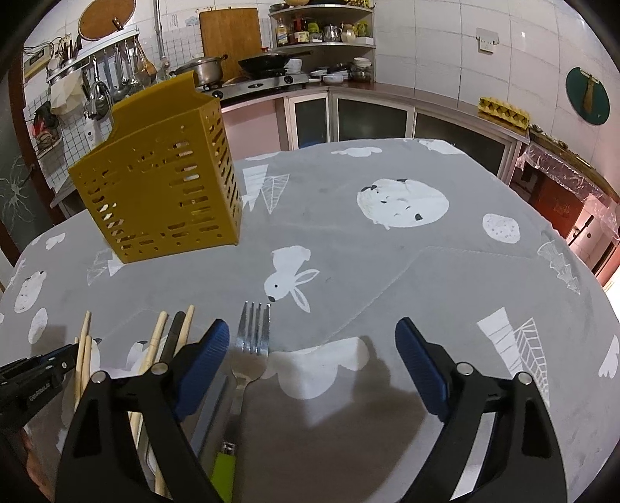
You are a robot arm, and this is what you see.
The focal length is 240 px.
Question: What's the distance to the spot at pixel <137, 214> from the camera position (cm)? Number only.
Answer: 18

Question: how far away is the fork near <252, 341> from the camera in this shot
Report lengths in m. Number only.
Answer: 0.15

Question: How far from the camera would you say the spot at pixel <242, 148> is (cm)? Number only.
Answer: 109

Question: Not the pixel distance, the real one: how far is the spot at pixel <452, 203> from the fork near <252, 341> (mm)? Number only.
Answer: 259

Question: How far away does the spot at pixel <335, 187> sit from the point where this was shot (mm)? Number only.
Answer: 271

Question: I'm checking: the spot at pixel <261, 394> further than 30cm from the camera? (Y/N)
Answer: N

